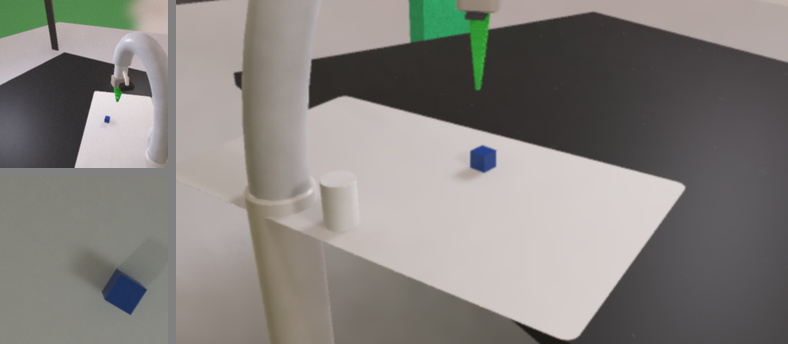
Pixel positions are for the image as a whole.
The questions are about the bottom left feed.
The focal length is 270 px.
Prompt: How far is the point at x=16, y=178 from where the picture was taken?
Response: I'd say 25.0cm.

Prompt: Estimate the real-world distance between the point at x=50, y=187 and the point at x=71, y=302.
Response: Estimated: 11.1cm.

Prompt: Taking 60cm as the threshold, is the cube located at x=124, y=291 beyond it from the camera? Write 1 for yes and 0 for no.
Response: 0

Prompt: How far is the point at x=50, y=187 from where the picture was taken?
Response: The depth is 25.2cm.

